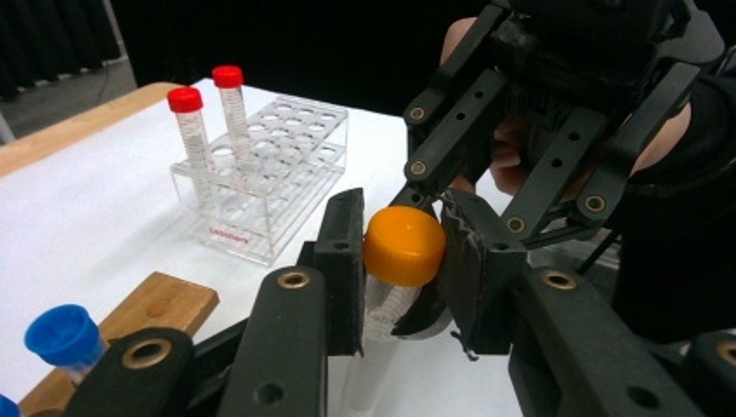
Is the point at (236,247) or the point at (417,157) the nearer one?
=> The point at (417,157).
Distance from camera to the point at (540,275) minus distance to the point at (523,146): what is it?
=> -10.8 cm.
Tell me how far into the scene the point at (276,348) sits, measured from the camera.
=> 5.3 cm.
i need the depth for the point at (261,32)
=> 103.4 cm.
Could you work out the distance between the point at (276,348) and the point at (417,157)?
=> 9.0 cm.
